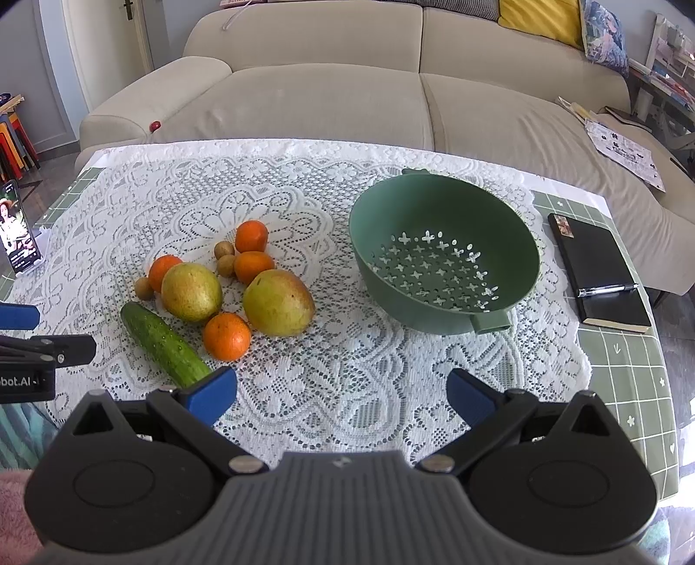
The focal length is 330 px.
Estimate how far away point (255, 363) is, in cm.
30.6
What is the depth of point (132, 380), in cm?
28.6
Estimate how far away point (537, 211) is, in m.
0.459
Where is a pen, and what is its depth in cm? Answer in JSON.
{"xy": [608, 290], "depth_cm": 33.7}
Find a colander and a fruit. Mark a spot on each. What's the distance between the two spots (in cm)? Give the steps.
Colander: pixel (443, 257), depth ≈ 38.9 cm
Fruit: pixel (278, 302), depth ≈ 28.6 cm
Offset in the image plane ≈ 18.9 cm
Depth offset = 38.9 - 28.6 = 10.3 cm
Distance = √(offset in the image plane² + depth offset²) = √(18.9² + 10.3²) = 21.5 cm
